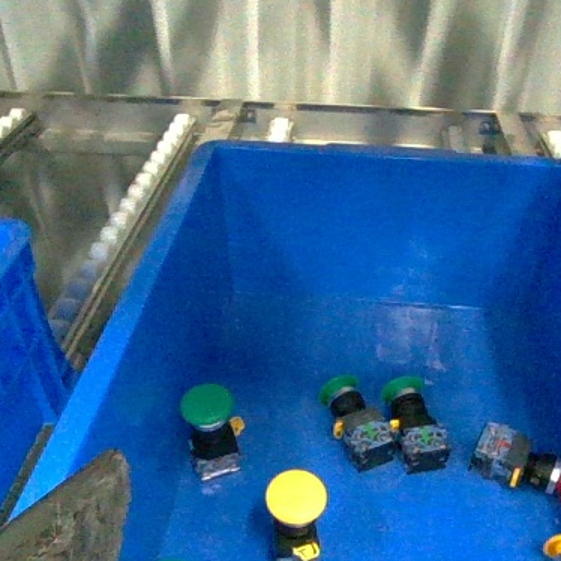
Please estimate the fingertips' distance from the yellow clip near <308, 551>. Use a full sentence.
From the fingertips, the distance to the yellow clip near <308, 551> comes to 0.328 meters.
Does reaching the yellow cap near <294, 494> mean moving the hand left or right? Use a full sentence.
Relative to the gripper, the yellow cap near <294, 494> is on the left.
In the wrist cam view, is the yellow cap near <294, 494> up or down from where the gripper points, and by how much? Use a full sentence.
In the wrist camera image, the vertical offset of the yellow cap near <294, 494> from the gripper's pointing line is 0.213 meters down.
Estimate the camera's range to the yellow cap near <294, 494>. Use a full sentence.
The camera sees the yellow cap near <294, 494> at a depth of 0.392 meters.
